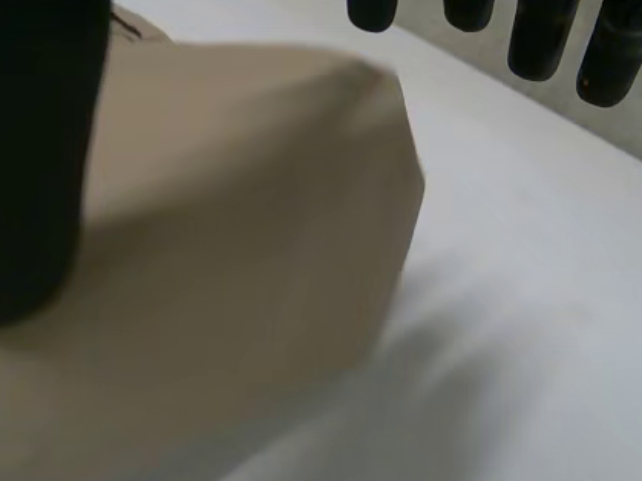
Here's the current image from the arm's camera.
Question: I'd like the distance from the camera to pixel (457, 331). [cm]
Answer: About 29.5 centimetres

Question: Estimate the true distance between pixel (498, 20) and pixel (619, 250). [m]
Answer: About 0.343 metres

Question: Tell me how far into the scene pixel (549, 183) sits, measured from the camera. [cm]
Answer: About 45.0 centimetres

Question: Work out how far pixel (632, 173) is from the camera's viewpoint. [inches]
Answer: About 20.8 inches

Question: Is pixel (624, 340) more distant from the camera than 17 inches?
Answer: No

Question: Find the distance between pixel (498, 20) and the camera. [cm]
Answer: About 63.8 centimetres

